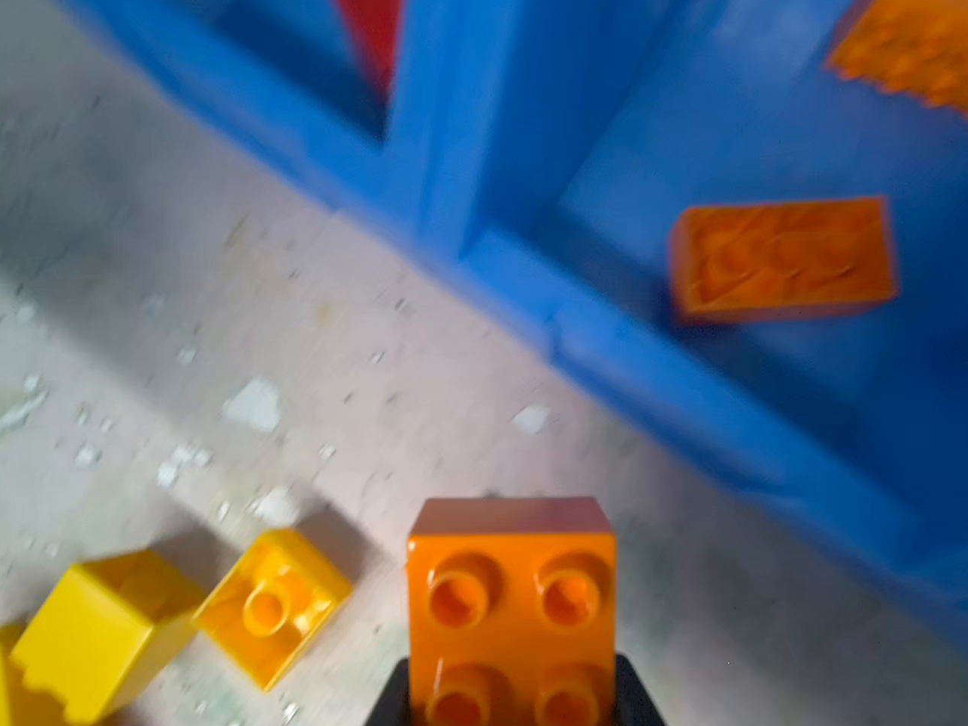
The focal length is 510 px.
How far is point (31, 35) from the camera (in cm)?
21.0
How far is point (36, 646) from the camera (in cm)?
14.4
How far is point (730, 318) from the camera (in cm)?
17.3
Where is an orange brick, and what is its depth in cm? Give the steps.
Position in the image: (512, 599)
Endpoints: (410, 660), (614, 660)
Span in pixels = 614 - 410 = 204 px
True span ≈ 3.2 cm
Distance = focal length · true span / span in pixels = 510 · 3.2 / 204 = 8.0 cm
